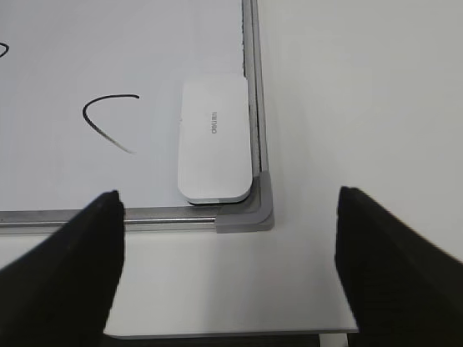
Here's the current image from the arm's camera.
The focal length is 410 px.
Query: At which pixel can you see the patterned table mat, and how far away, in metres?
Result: I can't tell, because I don't see any patterned table mat.
Query: Where in the image do you see an eraser, and how far from the camera (in metres)?
Result: x=214, y=138, 0.37 metres
